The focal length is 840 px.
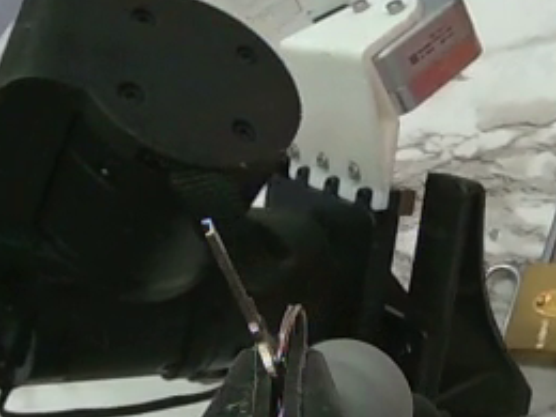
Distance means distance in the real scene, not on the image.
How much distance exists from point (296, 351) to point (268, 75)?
0.285 feet

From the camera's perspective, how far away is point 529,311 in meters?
0.367

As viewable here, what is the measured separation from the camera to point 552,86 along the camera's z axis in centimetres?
45.7

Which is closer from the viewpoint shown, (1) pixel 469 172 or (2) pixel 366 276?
(2) pixel 366 276

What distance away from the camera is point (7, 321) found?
9.13 inches

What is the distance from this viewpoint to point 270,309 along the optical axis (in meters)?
0.260

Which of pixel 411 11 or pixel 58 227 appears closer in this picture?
pixel 58 227

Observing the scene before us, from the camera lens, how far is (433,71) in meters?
0.275

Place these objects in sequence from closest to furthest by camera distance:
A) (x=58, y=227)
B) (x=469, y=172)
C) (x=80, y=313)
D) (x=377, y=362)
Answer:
(x=58, y=227), (x=80, y=313), (x=377, y=362), (x=469, y=172)

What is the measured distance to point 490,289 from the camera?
40.2 cm

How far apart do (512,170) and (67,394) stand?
0.293m

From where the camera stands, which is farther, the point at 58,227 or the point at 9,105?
the point at 58,227

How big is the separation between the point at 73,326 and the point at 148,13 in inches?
3.46

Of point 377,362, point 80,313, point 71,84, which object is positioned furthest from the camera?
point 377,362

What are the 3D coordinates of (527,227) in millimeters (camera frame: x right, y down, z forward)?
(124, 10, 412)

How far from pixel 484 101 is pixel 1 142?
13.43 inches

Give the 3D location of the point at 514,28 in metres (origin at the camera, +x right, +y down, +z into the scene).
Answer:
(0.141, -0.107, 0.499)

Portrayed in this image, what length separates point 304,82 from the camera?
282mm

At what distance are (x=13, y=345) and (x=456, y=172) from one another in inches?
11.31

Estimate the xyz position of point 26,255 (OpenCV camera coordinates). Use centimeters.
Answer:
(-6.3, 1.2, 21.5)

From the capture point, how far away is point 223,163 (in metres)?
0.185

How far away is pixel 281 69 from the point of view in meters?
0.212

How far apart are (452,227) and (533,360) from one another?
4.87 inches
